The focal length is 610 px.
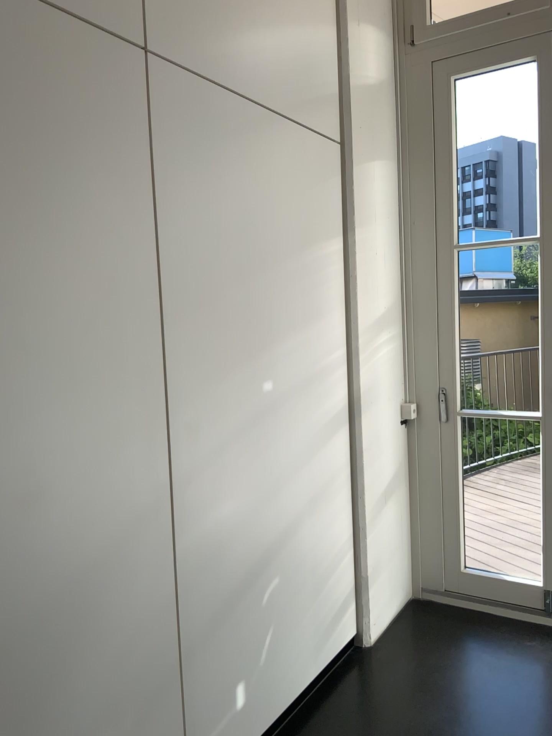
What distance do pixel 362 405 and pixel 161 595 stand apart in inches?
51.4

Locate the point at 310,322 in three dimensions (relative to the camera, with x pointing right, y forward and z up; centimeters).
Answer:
(13, 234, 17)

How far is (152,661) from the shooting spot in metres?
1.61

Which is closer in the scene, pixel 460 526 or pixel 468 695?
pixel 468 695

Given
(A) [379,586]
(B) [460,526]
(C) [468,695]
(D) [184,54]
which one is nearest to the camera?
(D) [184,54]

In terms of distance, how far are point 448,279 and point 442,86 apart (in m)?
0.89

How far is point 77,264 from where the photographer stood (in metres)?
1.39

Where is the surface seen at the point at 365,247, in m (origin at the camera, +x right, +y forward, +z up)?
(0.38, 2.68, 0.52)

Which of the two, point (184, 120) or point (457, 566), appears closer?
point (184, 120)

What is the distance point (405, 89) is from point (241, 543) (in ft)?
7.20

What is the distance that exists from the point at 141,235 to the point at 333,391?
1.20m

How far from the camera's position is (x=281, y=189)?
215 cm

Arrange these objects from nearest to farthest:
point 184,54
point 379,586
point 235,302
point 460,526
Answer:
point 184,54 → point 235,302 → point 379,586 → point 460,526

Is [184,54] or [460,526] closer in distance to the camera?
[184,54]

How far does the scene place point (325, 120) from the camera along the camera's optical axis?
7.95 feet

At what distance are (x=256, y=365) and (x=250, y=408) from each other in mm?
144

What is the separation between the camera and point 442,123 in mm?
2867

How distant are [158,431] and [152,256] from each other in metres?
0.46

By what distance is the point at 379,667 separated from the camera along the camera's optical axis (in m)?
2.49

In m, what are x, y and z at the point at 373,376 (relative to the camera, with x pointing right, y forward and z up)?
(0.43, 2.75, -0.05)

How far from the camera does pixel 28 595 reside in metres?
1.29

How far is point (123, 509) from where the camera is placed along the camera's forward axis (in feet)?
4.99

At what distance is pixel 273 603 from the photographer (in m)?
2.12
